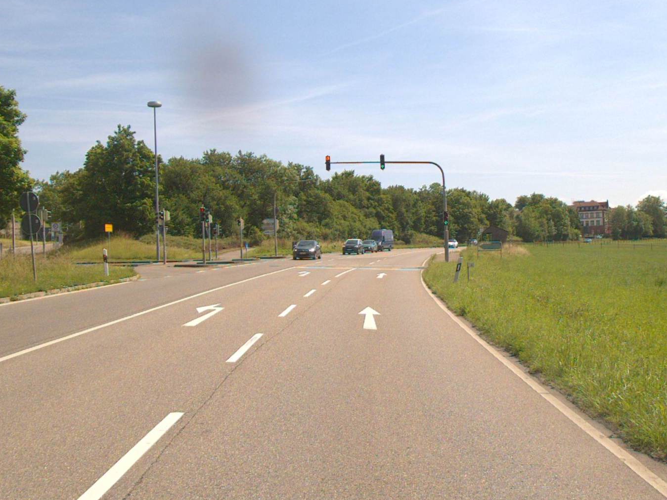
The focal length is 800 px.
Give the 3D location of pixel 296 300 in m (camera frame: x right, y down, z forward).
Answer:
(-0.97, 1.25, 21.03)

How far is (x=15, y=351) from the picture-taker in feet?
36.6

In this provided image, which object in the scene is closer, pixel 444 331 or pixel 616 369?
pixel 616 369

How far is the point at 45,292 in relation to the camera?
22.3 meters

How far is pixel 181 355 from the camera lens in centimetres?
1072

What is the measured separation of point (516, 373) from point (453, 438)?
139 inches

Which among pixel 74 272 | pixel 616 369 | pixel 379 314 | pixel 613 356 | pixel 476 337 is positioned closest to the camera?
pixel 616 369

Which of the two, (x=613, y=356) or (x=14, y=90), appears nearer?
(x=613, y=356)

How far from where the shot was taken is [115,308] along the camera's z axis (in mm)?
18168

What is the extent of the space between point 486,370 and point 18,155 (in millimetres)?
33066

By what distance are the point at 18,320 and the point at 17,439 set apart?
389 inches

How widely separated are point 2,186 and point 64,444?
35.0 meters

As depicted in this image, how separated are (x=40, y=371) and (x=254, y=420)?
3.72 metres

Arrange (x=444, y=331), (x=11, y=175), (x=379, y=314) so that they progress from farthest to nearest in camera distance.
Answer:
(x=11, y=175)
(x=379, y=314)
(x=444, y=331)

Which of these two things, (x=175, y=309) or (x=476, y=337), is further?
(x=175, y=309)

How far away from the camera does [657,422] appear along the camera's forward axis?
6.16 metres

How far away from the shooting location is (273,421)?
22.7 ft

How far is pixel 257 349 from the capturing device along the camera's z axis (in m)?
11.2

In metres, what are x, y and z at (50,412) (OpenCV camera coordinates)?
(-2.51, 1.38, 7.20)

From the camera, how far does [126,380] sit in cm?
883

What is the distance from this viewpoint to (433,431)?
6588mm

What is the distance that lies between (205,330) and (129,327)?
1405mm

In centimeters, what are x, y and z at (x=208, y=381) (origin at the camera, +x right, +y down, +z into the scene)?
(-136, 136, 878)
